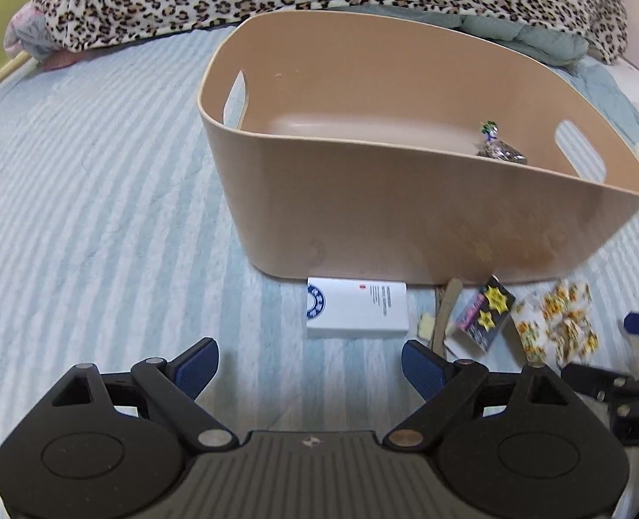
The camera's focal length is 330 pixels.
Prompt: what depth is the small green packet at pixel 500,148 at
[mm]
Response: about 266 millimetres

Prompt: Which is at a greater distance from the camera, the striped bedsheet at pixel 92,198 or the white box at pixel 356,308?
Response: the striped bedsheet

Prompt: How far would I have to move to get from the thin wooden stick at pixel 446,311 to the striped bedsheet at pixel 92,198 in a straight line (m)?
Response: about 0.29 metres

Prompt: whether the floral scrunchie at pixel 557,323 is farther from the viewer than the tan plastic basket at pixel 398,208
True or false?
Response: true

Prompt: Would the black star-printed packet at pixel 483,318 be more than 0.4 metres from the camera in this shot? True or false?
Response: false

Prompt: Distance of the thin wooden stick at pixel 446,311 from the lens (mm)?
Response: about 186 millimetres

